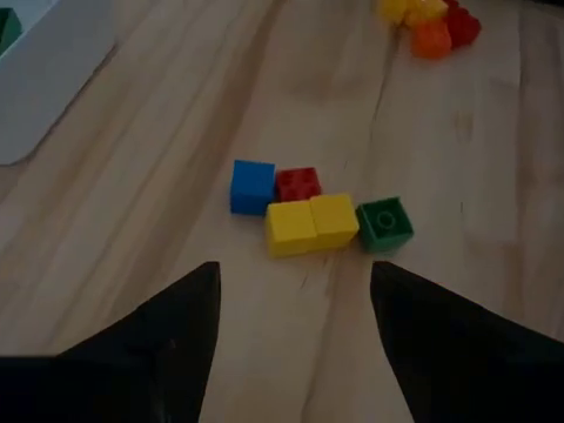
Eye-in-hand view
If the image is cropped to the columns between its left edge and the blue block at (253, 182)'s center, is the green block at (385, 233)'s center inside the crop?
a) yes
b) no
b) no
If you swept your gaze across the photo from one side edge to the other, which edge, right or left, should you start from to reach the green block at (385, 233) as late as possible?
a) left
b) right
a) left
